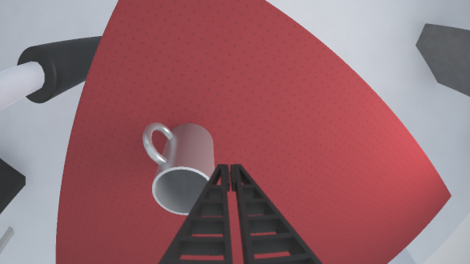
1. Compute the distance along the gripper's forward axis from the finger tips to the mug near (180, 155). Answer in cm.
9.1cm
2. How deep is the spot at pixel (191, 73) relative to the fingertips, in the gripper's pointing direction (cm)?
17.8cm
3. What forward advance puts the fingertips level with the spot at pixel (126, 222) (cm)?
17.6cm
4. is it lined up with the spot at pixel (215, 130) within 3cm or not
Nope
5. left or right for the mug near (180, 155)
Left
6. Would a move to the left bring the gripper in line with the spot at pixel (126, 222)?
Yep
